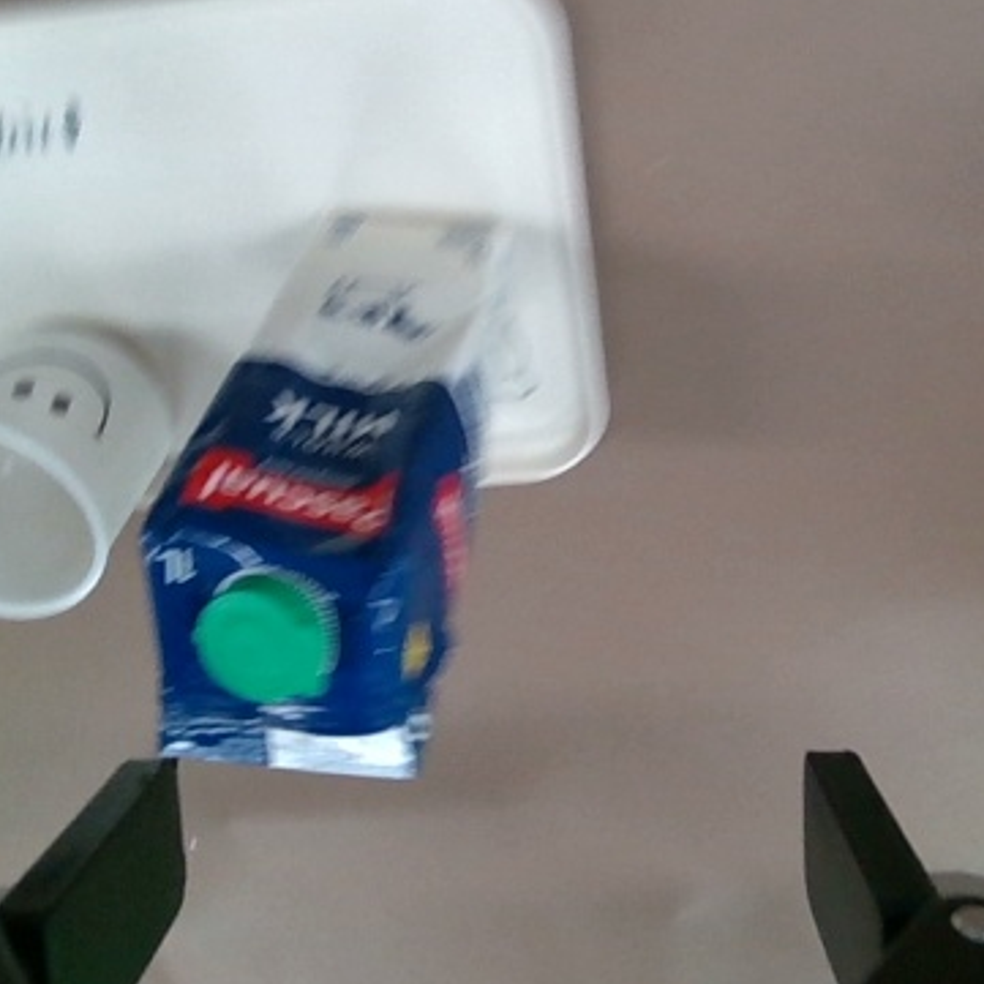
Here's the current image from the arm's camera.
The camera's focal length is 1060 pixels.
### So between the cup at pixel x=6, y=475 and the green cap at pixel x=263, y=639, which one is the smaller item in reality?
green cap

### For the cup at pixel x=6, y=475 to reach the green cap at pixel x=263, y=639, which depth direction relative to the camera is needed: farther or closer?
closer

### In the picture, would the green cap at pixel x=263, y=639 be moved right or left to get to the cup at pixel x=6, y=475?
left

